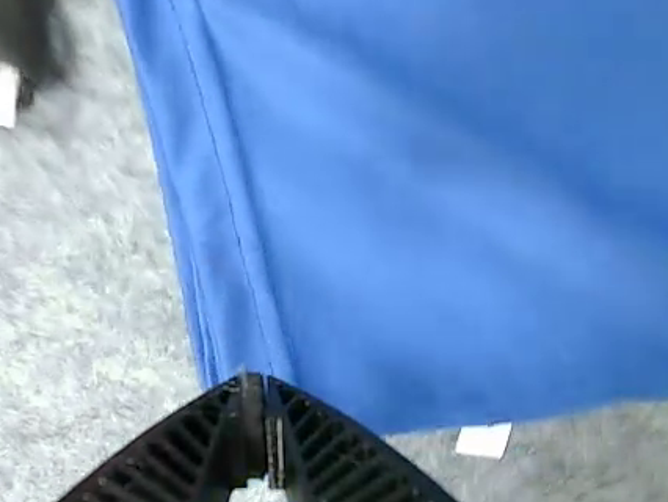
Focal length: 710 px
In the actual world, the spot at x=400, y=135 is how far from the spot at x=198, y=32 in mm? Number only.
56
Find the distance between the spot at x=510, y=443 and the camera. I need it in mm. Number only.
208
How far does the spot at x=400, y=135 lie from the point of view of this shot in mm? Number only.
182
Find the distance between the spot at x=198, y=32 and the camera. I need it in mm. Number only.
173
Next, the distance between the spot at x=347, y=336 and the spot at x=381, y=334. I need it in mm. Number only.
10
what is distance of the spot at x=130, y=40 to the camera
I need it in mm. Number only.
173
